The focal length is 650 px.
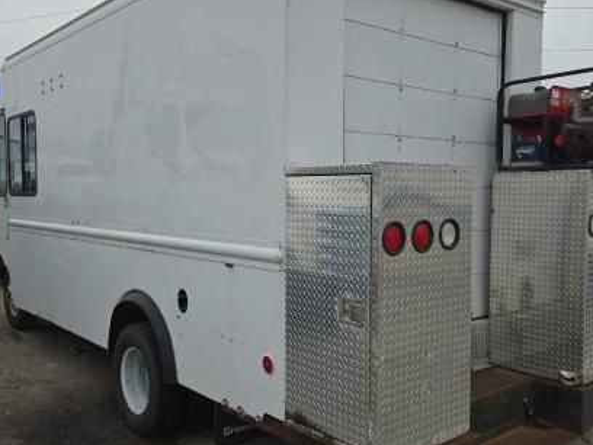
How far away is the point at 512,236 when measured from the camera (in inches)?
153

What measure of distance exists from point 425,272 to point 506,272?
55.4 inches

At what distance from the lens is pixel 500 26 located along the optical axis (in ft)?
13.5

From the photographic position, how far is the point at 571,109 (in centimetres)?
373

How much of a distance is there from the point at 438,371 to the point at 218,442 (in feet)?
4.42

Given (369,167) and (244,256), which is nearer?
(369,167)

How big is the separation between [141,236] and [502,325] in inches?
91.3

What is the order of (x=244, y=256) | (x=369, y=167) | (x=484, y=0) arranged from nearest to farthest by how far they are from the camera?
(x=369, y=167) < (x=244, y=256) < (x=484, y=0)

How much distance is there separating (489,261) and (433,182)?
5.03 ft

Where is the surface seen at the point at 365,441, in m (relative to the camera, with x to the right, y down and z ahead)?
(0.28, 0.87, 2.58)

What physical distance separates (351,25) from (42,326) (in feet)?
19.4

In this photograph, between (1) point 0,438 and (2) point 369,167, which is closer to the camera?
(2) point 369,167

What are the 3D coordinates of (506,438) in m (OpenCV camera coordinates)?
(1.12, 1.15, 3.43)

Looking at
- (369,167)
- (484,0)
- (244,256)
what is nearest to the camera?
(369,167)

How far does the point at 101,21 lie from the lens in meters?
4.62

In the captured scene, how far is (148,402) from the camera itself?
13.7 feet

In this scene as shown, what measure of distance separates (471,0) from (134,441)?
11.6 feet

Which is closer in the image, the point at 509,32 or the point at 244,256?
the point at 244,256

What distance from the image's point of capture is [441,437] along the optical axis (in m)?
2.78

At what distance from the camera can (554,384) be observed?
3.60 metres

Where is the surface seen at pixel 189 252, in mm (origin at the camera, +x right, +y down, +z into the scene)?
(-604, 169, 3710)

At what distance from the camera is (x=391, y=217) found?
101 inches

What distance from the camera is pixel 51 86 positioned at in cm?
546
